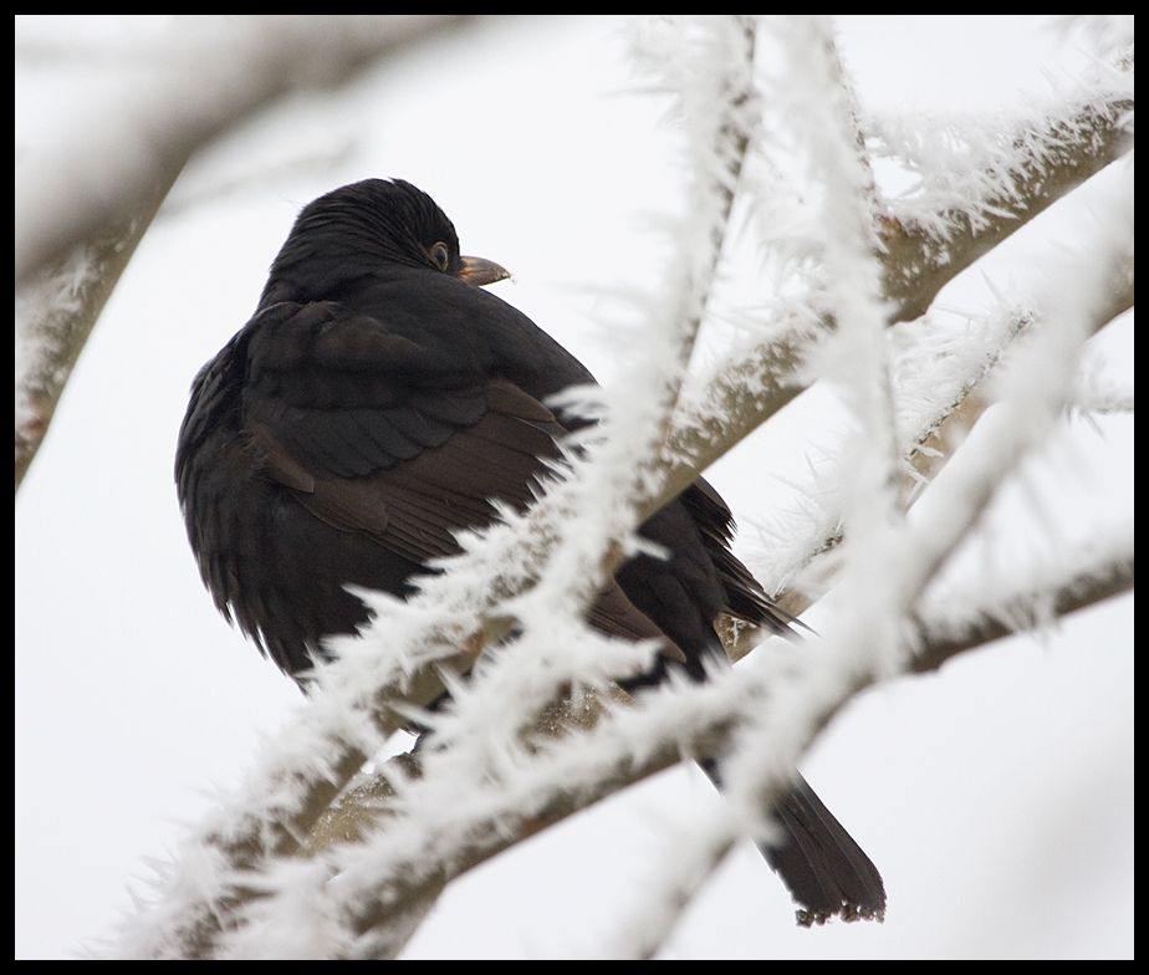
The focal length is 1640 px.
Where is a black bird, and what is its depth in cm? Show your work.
Location: (424, 463)
Edge pixels: (255, 318), (882, 886)
Apparent size = √((882 − 255)² + (886 − 318)²) = 846 px
Actual size ≈ 20.0 cm
Distance = focal length × actual size ÷ apparent size = 1640 × 20.0 ÷ 846 = 38.8 cm
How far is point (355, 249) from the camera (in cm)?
45.9
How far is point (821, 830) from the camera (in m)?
0.34
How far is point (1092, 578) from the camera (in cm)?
20.4
